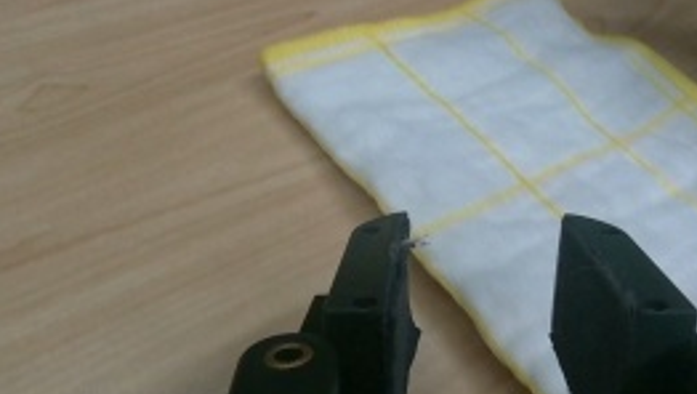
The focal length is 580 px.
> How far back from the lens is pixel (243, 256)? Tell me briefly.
The distance from the camera to pixel (243, 256) is 6.8 inches.
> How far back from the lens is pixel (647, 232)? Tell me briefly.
The distance from the camera to pixel (647, 232) is 6.9 inches.
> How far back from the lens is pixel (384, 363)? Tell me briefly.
The distance from the camera to pixel (384, 363) is 2.9 inches.
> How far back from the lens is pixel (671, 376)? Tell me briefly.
The distance from the camera to pixel (671, 376) is 2.7 inches.
